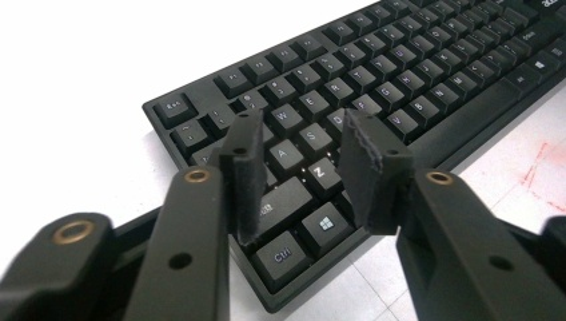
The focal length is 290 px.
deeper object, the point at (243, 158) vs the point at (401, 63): point at (401, 63)
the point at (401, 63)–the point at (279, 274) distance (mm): 149
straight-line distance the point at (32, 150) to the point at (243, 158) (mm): 152
